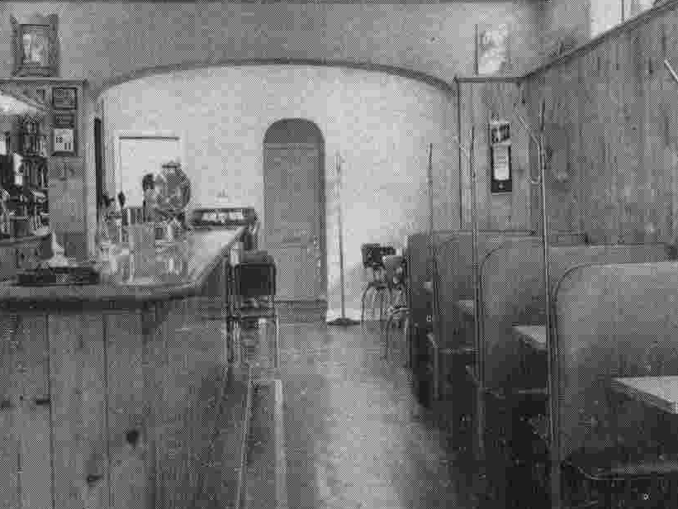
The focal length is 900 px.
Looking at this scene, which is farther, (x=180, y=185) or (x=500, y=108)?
(x=500, y=108)

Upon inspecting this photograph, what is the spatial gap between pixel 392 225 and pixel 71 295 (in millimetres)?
8824

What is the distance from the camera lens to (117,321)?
2618 millimetres

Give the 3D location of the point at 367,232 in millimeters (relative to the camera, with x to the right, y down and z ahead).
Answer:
(350, -273, 11163)

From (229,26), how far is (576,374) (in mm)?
6856

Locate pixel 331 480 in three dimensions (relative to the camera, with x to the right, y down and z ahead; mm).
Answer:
(-35, 1058, 4190)

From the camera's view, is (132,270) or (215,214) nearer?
(132,270)

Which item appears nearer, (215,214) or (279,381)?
(279,381)

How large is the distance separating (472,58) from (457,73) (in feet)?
0.75

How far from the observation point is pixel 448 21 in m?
9.42

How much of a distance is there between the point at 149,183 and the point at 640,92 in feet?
11.7

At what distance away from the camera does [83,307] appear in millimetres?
2502

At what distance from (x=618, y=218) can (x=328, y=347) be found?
2931 mm

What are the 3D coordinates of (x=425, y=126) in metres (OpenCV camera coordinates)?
(1.07, -1.59, 11.09)

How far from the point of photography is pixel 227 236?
5.73 m

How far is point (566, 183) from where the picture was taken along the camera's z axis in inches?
316

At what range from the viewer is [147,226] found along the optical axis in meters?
6.00

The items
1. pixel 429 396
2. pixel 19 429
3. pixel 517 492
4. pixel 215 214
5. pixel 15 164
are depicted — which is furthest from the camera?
pixel 215 214

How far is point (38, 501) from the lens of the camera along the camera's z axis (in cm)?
262

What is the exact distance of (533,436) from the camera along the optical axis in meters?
4.60

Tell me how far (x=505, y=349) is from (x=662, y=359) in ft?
3.78

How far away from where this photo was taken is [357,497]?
394 cm

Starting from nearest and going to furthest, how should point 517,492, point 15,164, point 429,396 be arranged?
point 517,492, point 429,396, point 15,164
